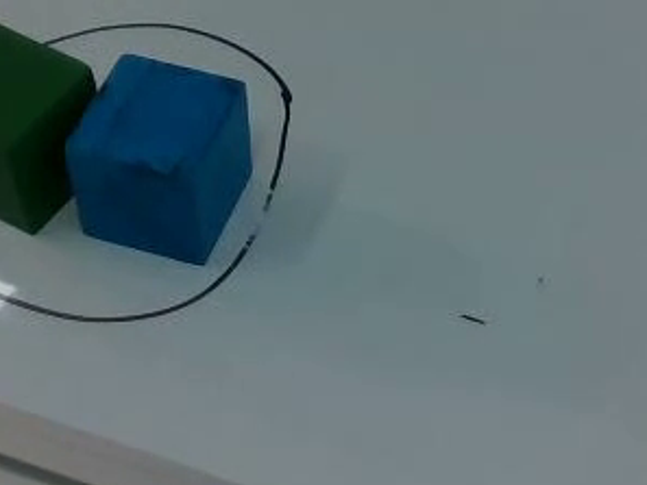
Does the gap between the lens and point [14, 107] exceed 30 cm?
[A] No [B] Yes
[B] Yes
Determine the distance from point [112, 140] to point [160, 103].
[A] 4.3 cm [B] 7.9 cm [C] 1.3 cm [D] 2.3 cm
[D] 2.3 cm
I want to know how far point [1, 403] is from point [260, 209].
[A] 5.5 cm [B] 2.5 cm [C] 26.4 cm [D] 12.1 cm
[D] 12.1 cm
